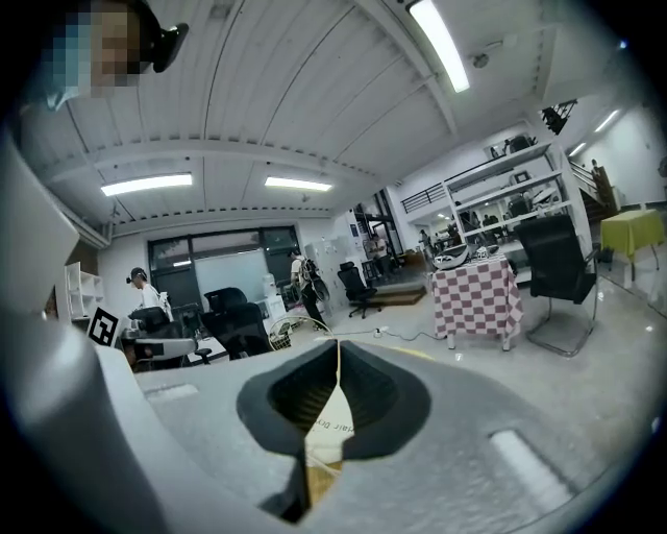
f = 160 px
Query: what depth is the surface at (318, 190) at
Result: The depth is 352.6 centimeters.
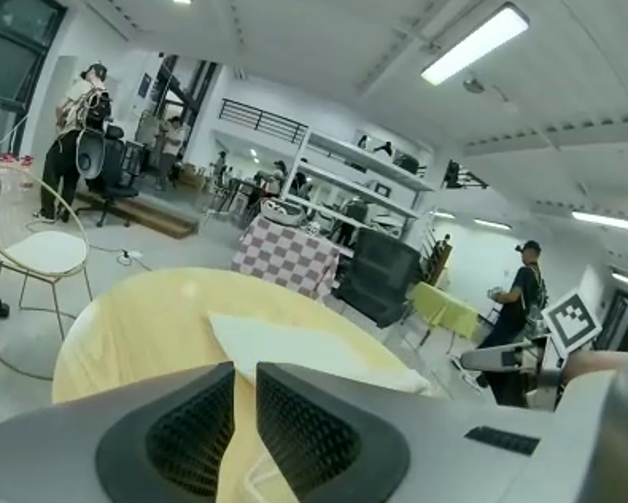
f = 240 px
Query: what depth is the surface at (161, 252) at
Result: The depth is 209.8 centimeters.
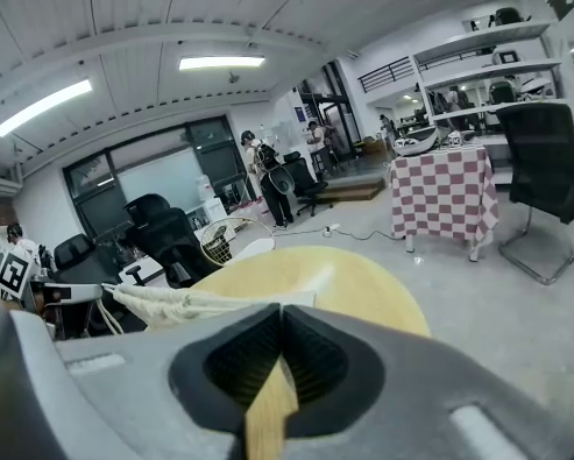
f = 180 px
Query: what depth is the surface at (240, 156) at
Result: The depth is 385.2 centimeters.
